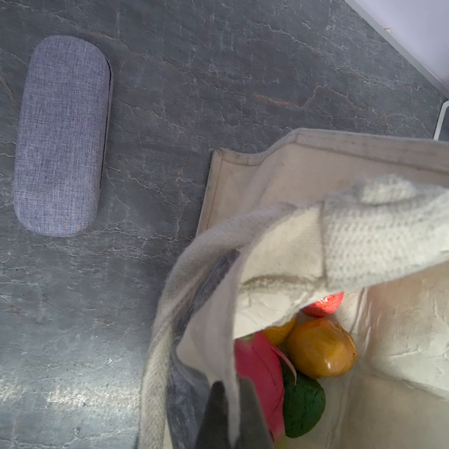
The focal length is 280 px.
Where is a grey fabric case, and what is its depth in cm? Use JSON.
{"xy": [63, 136], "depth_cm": 22.7}
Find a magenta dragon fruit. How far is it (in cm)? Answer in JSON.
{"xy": [257, 368], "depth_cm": 22.6}
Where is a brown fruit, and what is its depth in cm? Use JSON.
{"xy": [322, 347], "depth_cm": 26.0}
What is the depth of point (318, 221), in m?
0.082
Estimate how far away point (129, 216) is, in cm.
28.1
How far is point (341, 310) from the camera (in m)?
0.322
